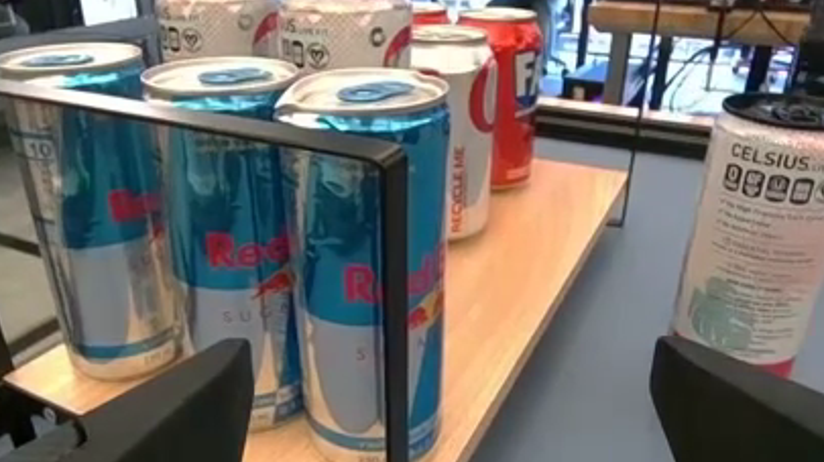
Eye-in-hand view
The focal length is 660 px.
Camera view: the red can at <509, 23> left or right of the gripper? right
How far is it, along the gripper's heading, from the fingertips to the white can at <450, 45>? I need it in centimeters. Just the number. 28.8
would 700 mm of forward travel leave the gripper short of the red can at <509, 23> nope
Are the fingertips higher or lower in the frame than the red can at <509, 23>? lower
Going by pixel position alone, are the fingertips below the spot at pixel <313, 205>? yep
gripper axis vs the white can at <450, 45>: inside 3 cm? nope
